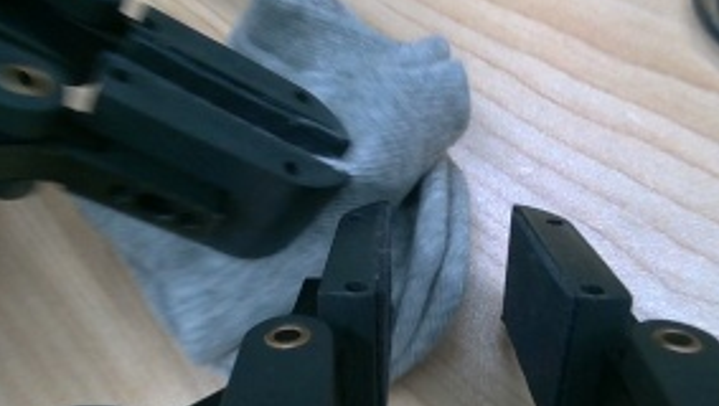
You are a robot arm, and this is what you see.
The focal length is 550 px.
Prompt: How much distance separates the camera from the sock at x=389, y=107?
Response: 10.6 centimetres.

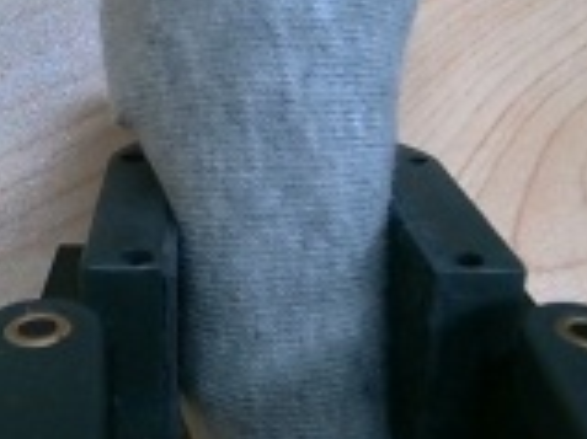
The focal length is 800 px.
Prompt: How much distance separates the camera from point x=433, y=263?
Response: 7.7 centimetres.

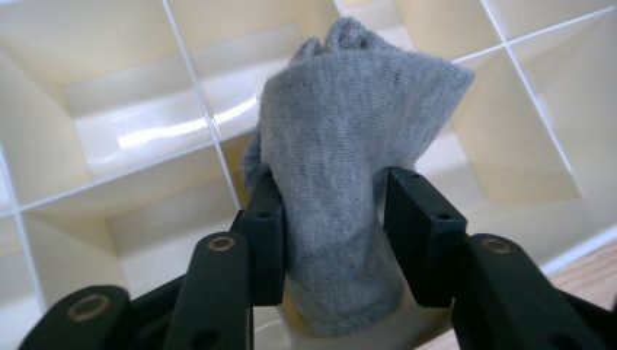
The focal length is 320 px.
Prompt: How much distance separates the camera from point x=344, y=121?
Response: 8.2 centimetres.

